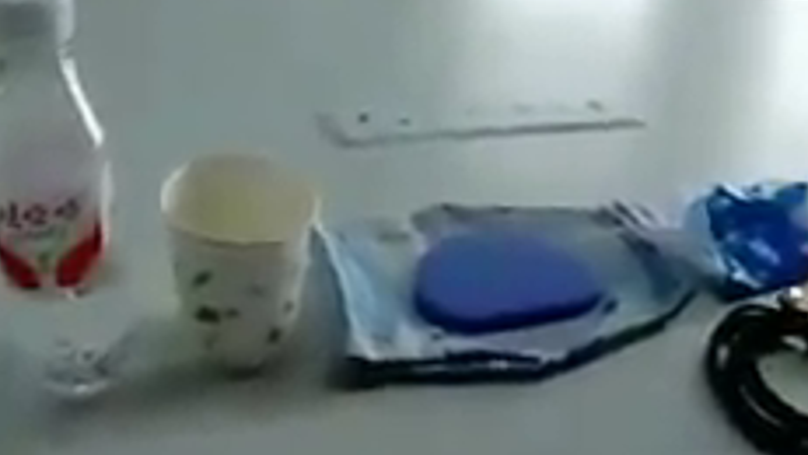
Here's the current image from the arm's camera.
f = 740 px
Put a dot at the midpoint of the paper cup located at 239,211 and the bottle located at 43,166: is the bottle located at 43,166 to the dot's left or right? Left.
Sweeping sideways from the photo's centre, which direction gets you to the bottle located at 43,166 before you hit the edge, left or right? Left.
